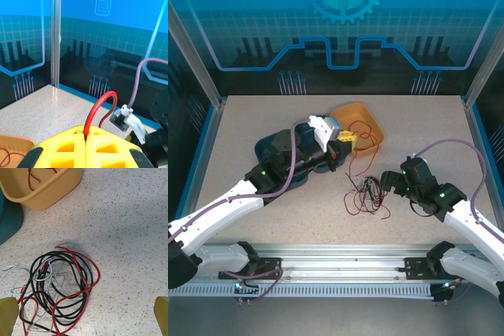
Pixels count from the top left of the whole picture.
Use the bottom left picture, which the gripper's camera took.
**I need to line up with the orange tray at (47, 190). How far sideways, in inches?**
Left 2.6 in.

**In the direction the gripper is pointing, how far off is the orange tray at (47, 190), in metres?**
~0.194 m.

